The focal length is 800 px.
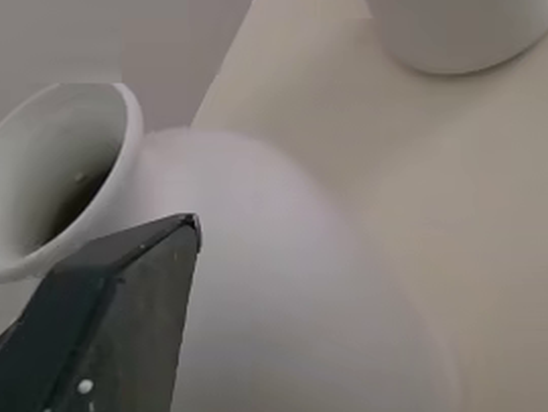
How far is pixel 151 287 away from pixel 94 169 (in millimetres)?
96

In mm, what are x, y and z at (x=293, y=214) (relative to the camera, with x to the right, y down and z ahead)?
(5, 2, 183)

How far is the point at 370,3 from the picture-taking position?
0.30 meters

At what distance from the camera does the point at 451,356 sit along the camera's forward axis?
251 millimetres

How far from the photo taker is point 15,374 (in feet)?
0.23

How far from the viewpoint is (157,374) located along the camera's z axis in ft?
0.30

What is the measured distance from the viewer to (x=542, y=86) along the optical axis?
289 millimetres

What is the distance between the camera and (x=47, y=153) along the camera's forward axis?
0.18m

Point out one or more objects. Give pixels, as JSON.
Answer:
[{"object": "bottle vase", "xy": [248, 341]}]

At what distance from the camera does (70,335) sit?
0.07 meters

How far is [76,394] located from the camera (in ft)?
0.22

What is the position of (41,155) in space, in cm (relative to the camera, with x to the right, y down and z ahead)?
(-4.8, -1.1, 17.6)
